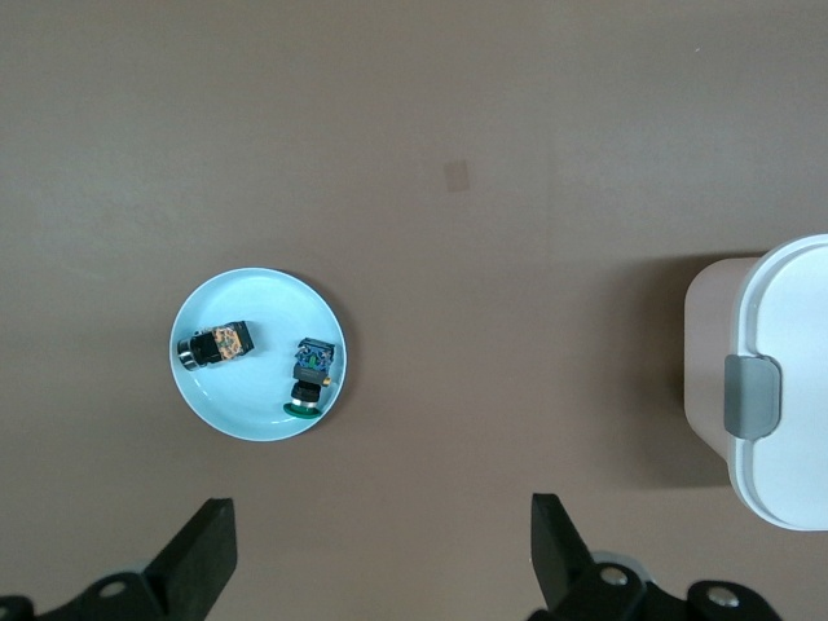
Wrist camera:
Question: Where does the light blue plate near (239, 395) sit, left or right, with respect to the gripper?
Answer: left

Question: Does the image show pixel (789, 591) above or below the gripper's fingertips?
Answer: below

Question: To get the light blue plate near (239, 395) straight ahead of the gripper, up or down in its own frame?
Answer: down

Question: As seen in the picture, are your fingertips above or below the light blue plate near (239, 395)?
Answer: below

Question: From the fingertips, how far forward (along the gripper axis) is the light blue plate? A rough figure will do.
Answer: 38 cm

